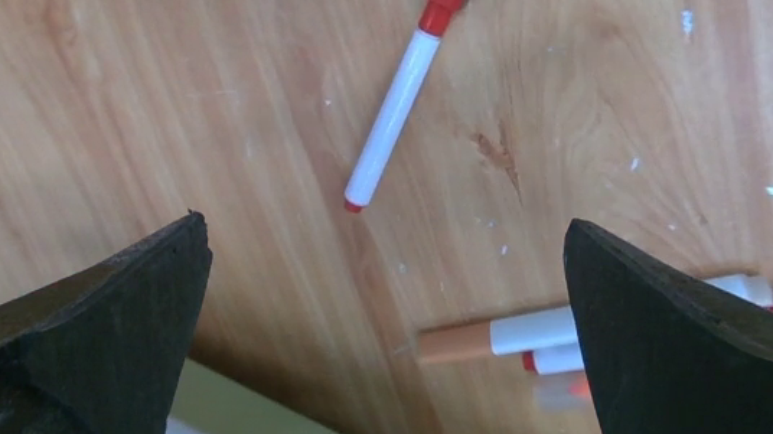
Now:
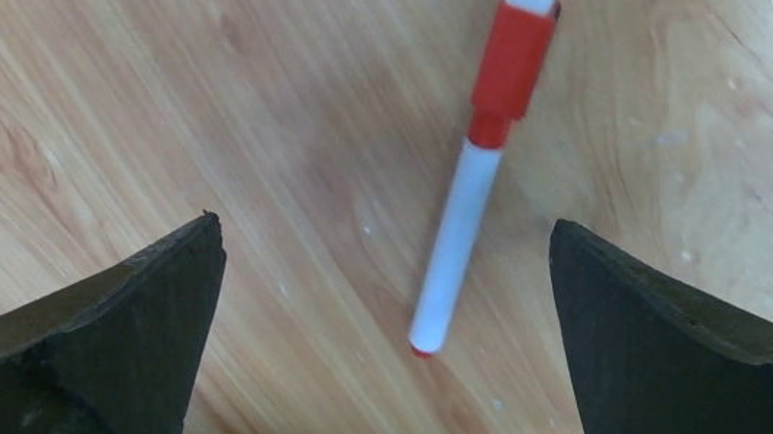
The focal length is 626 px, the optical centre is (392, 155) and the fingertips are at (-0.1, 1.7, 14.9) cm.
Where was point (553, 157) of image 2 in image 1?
[475, 54]
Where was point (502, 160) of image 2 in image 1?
[439, 49]
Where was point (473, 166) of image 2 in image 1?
[418, 47]
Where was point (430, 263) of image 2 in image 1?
[370, 135]
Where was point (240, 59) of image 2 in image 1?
out of view
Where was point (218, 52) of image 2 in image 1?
out of view
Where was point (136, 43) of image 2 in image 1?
out of view
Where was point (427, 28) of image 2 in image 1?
out of view
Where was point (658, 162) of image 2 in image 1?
[545, 66]
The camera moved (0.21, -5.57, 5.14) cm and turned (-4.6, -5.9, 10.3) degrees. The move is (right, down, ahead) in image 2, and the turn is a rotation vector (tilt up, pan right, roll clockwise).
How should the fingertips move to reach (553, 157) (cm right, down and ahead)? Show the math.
In image 1: (475, 54)
Lens distortion: small
Corrected for the turn = (475, 54) rotated by (4.6, 5.9, -10.3) degrees = (519, -20)
Parallax in y = -20 - 157 = -177 px
Pixels from centre = -20 - 155 = -175 px
Depth = (focal length × move down - pixels from centre × move ahead) / parallax = (626 × (-5.57) - (-175) × 5.14) / (-177) = (-3486.82 - (-899.5)) / (-177) = -2587.32 / (-177) = 14.6 cm
Right of the camera = (x - centre x) × depth / focal length = (553 - 392) × 14.6 / 626 = 3.8 cm
Down from the camera = (y - centre y) × depth / focal length = (157 - 155) × 14.6 / 626 = 0.0 cm
From the fingertips = (right, down, depth) - fingertips = (3.8, 0.0, 14.6) - (-0.1, 1.7, 14.9) = (3.9, -1.7, -0.3) cm
If I closed now, would that point be between the fingertips? maybe
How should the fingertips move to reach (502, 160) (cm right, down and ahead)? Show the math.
In image 1: (439, 49)
Lens distortion: small
Corrected for the turn = (439, 49) rotated by (4.6, 5.9, -10.3) degrees = (481, -18)
Parallax in y = -18 - 160 = -178 px
Pixels from centre = -18 - 155 = -173 px
Depth = (focal length × move down - pixels from centre × move ahead) / parallax = (626 × (-5.57) - (-173) × 5.14) / (-178) = (-3486.82 - (-889.22)) / (-178) = -2597.6 / (-178) = 14.6 cm
Right of the camera = (x - centre x) × depth / focal length = (502 - 392) × 14.6 / 626 = 2.6 cm
Down from the camera = (y - centre y) × depth / focal length = (160 - 155) × 14.6 / 626 = 0.1 cm
From the fingertips = (right, down, depth) - fingertips = (2.6, 0.1, 14.6) - (-0.1, 1.7, 14.9) = (2.7, -1.6, -0.3) cm
If I closed now, would that point be between the fingertips? maybe
